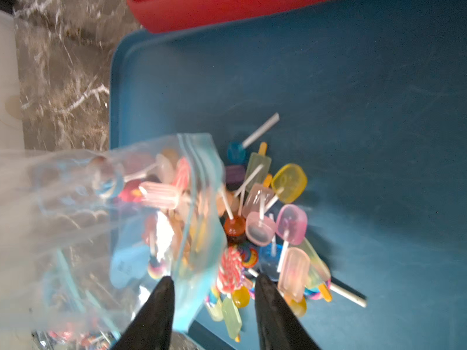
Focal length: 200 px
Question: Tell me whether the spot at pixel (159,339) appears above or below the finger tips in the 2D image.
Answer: Below

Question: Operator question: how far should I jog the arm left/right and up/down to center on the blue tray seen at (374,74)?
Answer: 84 mm to the right; 85 mm up

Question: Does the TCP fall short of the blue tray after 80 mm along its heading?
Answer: Nope

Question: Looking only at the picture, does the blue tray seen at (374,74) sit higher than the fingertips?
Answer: Yep

